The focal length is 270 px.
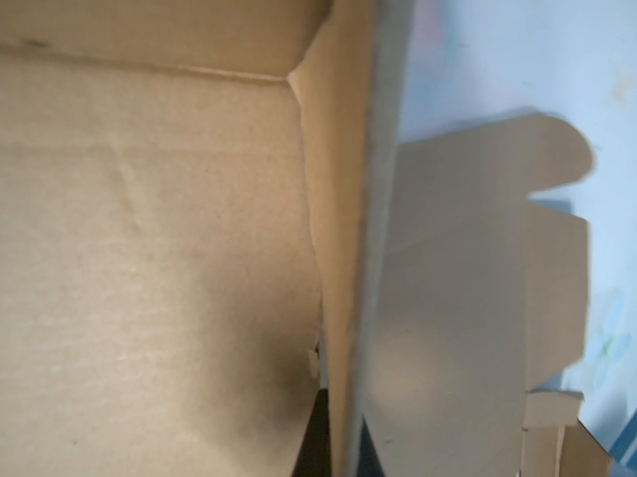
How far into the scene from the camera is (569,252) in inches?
7.48

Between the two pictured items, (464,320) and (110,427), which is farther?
(464,320)

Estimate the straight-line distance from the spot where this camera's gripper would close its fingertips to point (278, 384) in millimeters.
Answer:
37

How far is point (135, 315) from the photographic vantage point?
94mm

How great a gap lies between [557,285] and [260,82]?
0.797 ft

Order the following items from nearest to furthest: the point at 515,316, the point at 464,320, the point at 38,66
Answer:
the point at 38,66
the point at 464,320
the point at 515,316

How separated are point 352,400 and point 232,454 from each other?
74 mm

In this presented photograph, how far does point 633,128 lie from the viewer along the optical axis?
0.722 feet

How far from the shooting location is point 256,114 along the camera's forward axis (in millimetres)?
99

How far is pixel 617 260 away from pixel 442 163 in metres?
0.265

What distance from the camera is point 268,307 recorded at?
11.3 centimetres

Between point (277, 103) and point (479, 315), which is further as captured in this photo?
point (479, 315)

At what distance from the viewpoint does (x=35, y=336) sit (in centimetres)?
8.6

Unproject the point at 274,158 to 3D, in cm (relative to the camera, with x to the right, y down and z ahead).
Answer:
(-1.6, -2.8, 10.4)

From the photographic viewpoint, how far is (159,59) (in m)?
0.087

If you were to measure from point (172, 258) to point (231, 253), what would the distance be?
0.064 feet

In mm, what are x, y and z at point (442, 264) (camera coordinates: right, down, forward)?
(75, 15, 158)

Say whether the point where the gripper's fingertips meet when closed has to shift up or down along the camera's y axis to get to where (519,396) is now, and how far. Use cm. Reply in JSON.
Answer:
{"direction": "down", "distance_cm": 7.6}

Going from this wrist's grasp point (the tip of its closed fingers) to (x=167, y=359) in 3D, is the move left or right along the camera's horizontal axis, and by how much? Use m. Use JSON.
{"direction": "left", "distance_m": 0.059}

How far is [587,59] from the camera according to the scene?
17.9 cm

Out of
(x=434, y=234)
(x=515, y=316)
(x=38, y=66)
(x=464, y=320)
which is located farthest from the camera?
(x=515, y=316)

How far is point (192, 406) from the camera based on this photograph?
106mm

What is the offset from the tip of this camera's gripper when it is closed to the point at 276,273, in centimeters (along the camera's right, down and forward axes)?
(-2.1, -4.0, 2.0)

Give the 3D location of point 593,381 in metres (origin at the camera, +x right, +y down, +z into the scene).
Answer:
(0.320, 0.155, 0.288)

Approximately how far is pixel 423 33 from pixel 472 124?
0.171 ft

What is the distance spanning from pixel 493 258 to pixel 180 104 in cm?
19.0

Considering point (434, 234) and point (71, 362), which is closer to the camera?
point (71, 362)
